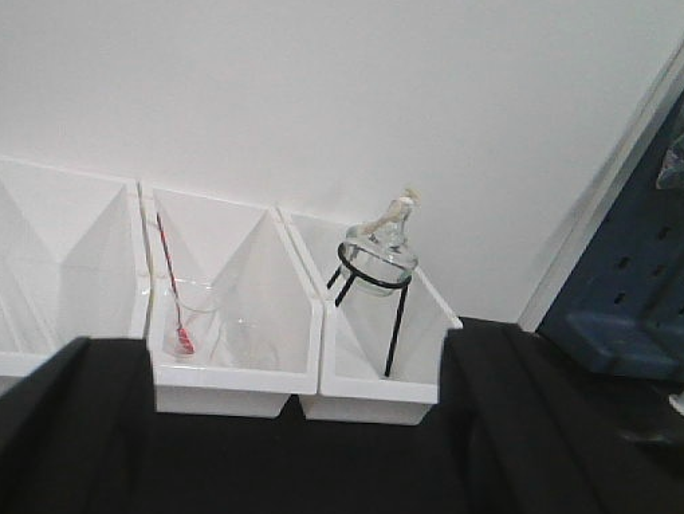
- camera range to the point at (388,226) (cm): 66.3
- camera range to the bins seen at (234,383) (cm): 55.7
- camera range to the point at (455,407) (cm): 10.7
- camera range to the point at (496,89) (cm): 76.1
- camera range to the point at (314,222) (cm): 76.9
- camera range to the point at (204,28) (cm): 61.1
